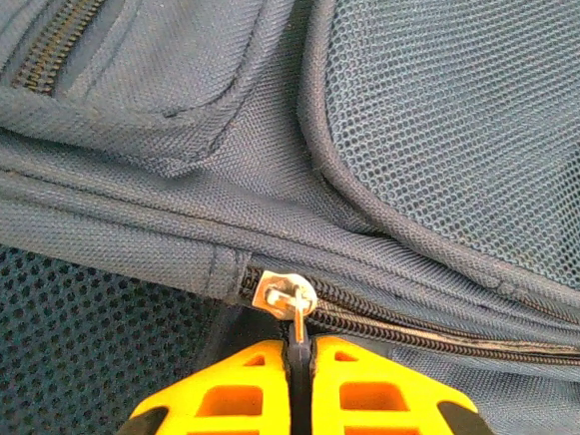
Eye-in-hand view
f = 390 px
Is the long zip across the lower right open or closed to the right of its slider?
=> Open
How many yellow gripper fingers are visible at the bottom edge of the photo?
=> Two fingers
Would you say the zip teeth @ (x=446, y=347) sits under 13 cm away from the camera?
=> yes
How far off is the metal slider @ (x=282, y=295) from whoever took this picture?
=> About 8.2 cm.
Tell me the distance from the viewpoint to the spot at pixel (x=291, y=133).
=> 9.8 cm from the camera.
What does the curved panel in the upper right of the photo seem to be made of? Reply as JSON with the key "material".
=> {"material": "mesh fabric"}
